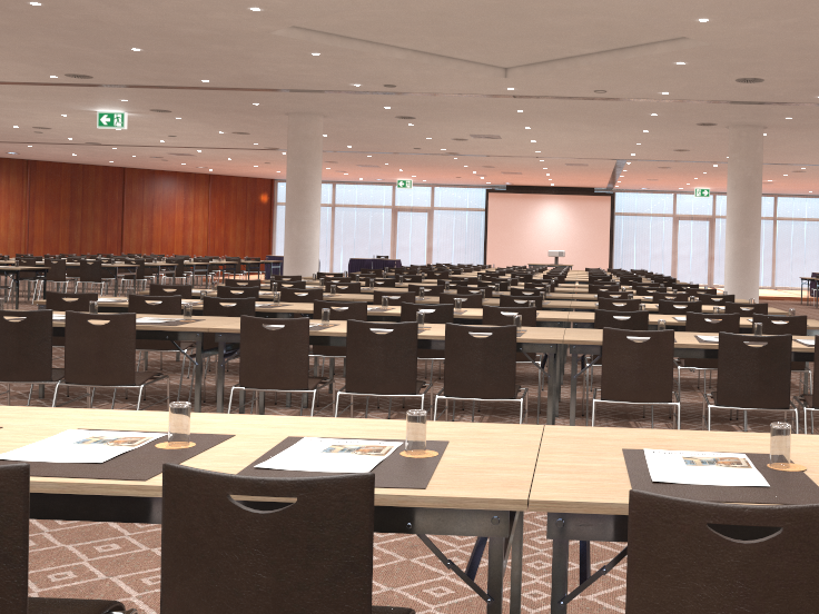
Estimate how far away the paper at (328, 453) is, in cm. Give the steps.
Edges: (255, 465), (402, 442)
Actual size ≈ 39.0 cm
Size in pixels = √((402 − 255)² + (465 − 442)²) = 149 px
Focal length ≈ 990 px
Distance = focal length × actual size ÷ size in pixels = 990 × 39.0 ÷ 149 = 259.1 cm
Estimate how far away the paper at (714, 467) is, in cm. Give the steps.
Edges: (647, 465), (758, 470)
Actual size ≈ 29.3 cm
Size in pixels = √((758 − 647)² + (470 − 465)²) = 111 px
Distance = focal length × actual size ÷ size in pixels = 990 × 29.3 ÷ 111 = 261.3 cm
